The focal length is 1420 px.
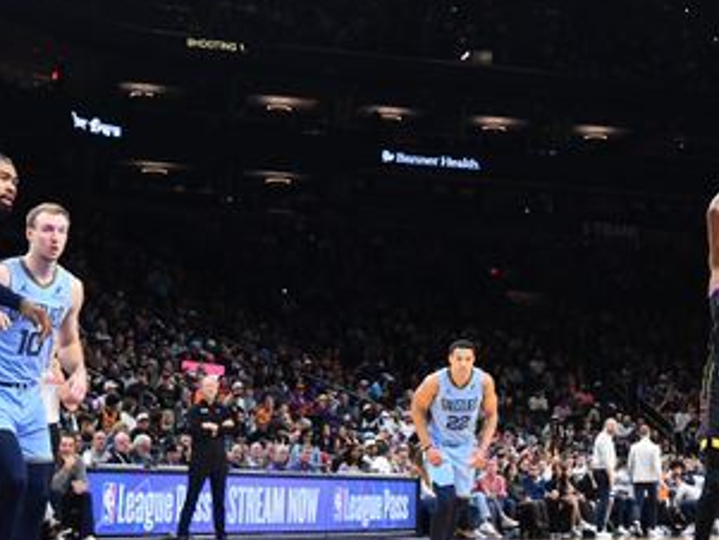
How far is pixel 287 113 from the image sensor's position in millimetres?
33683

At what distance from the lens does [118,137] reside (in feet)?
103

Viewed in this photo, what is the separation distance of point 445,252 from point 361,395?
8179 mm

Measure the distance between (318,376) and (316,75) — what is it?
7884 millimetres

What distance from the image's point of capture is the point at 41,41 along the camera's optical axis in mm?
30679

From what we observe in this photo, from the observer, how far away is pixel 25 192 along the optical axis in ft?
94.5

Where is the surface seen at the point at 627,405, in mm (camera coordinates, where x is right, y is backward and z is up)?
(6119, -32321, -3092)

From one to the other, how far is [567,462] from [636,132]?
593 inches

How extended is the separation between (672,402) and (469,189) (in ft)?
23.7

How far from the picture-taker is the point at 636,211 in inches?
1403

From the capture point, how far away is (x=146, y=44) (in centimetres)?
3131

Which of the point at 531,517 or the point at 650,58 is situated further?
the point at 650,58

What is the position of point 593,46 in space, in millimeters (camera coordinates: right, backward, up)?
(5854, -35050, 5600)

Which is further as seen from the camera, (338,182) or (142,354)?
(338,182)

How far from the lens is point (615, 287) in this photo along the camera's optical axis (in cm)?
3608

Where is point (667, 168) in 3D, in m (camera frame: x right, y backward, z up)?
(7.74, -35.11, 2.54)

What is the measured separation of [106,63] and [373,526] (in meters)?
15.9

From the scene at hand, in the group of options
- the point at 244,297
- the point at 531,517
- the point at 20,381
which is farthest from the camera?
the point at 244,297

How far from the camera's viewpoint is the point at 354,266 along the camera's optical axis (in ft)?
110

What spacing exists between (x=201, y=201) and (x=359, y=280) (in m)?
4.02

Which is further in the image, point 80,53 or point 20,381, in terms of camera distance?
point 80,53

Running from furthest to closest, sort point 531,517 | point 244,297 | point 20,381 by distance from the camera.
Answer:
point 244,297 → point 531,517 → point 20,381

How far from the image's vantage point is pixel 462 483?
12.5 meters
